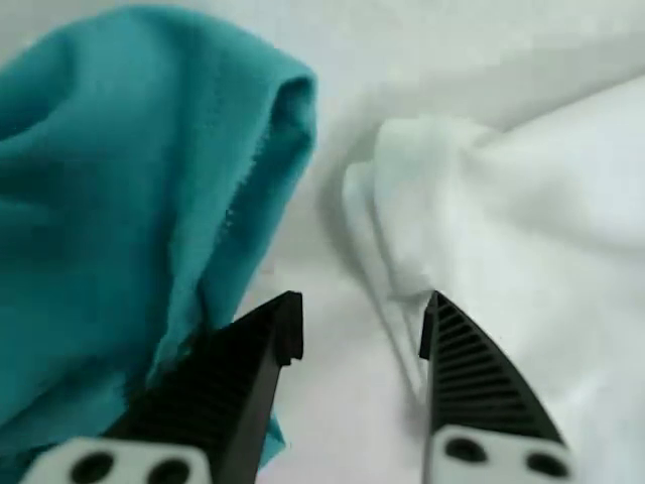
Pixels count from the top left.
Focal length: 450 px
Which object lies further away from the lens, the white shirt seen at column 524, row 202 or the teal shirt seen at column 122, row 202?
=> the white shirt
